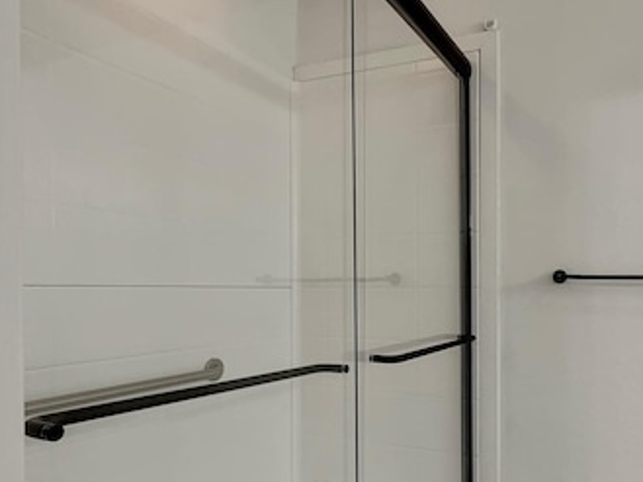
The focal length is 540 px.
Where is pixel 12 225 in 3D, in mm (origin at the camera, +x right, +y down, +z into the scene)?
(-200, -6, 413)

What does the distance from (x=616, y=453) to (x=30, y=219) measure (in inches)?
60.9

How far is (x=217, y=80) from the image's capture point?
1689 mm

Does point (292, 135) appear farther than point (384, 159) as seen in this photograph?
Yes

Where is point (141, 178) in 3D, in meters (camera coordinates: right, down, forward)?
(-0.43, -0.14, 1.49)

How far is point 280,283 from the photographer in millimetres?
1724

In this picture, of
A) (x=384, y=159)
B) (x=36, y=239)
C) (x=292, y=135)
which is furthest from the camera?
(x=292, y=135)

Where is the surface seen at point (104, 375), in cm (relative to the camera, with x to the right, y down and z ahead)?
(-49, 33, 135)

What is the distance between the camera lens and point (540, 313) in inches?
58.7

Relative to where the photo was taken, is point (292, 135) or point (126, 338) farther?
point (292, 135)

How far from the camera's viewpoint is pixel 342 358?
4.62 ft

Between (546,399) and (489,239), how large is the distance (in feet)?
1.69

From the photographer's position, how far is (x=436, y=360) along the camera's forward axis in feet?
4.91

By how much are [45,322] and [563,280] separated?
49.8 inches

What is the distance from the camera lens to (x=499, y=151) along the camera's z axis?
1605mm

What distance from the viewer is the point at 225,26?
5.65 feet

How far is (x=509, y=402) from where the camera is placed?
59.7 inches

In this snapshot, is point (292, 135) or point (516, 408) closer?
point (516, 408)

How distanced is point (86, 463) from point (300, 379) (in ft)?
2.05

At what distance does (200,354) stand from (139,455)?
0.96 feet

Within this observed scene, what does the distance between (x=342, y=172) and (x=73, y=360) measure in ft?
2.54

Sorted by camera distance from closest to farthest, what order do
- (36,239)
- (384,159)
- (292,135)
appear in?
(36,239) < (384,159) < (292,135)

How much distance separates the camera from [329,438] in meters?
1.56
